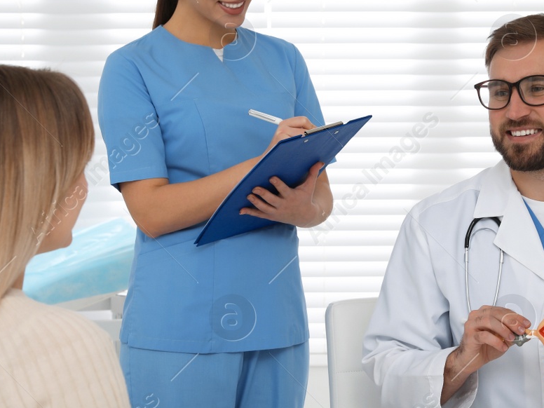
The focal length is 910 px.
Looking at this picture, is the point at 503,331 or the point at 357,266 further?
the point at 357,266

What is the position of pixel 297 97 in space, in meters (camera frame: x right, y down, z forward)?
(0.06, -0.26, 2.25)

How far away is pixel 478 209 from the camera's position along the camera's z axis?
6.36 feet

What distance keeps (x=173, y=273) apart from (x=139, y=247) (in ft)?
0.39

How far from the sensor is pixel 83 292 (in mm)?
2963

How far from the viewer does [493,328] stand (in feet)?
5.04

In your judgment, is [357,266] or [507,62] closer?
[507,62]

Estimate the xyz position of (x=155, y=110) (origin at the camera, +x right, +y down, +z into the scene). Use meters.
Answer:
(-0.26, -0.21, 2.07)

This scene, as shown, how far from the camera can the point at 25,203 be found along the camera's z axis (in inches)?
38.5

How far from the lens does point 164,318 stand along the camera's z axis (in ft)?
6.71

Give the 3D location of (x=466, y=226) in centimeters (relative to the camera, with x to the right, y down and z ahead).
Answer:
(43, 5, 196)

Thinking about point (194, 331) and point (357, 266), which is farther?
point (357, 266)

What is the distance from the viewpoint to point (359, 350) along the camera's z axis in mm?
1914

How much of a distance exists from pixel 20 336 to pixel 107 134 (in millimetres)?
1153

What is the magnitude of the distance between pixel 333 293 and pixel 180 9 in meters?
1.45

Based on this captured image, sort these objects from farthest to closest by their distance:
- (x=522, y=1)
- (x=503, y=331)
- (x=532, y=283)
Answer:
(x=522, y=1) > (x=532, y=283) > (x=503, y=331)

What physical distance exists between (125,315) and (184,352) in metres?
0.17

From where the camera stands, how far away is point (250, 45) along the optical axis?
2185 millimetres

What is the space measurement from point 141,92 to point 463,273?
2.68ft

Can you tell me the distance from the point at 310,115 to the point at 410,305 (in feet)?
2.01

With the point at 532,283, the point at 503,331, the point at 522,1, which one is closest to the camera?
the point at 503,331

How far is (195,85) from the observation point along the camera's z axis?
6.83 ft

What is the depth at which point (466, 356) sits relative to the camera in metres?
1.63
